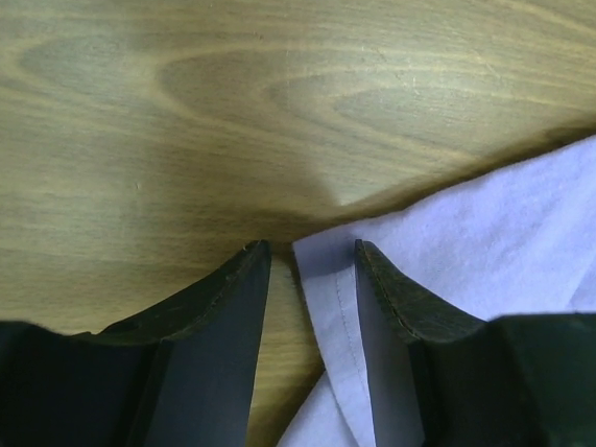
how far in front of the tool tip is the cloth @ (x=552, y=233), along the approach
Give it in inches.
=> Approximately 0.7 in.
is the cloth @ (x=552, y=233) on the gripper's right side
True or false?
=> True.
